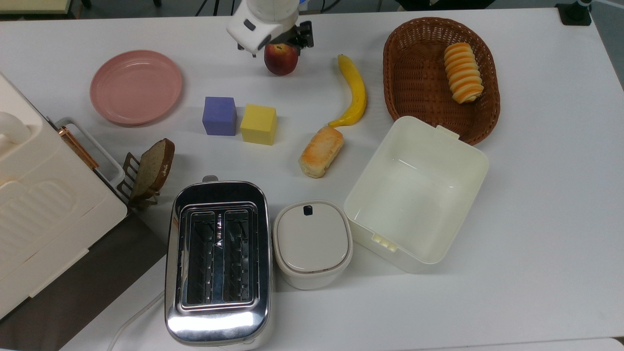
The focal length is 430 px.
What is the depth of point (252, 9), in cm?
70.2
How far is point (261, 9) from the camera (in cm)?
68.3
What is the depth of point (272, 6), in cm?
66.5
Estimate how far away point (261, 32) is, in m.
0.714
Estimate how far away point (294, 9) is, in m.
0.706
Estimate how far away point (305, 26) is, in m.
0.827
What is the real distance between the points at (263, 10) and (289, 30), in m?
0.099
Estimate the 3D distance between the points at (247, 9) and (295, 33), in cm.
13.6
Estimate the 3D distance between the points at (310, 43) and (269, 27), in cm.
16.9
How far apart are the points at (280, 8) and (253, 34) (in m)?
0.066
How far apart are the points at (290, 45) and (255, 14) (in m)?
0.161
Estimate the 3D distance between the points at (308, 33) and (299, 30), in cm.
1.8
